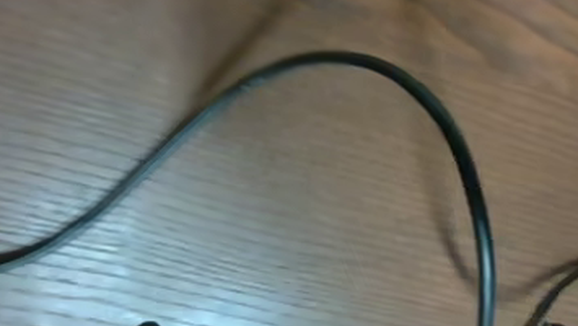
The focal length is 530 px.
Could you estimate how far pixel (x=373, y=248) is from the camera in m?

Approximately 0.228 m.

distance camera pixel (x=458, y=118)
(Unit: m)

Approximately 0.222 m.

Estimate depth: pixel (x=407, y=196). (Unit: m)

Approximately 0.226 m.

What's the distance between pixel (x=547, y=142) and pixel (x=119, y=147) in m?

Approximately 0.183 m.

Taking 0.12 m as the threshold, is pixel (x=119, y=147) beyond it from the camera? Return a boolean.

True

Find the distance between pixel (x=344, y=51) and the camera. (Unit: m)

Approximately 0.210 m.

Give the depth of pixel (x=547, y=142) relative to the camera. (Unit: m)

Approximately 0.231 m.

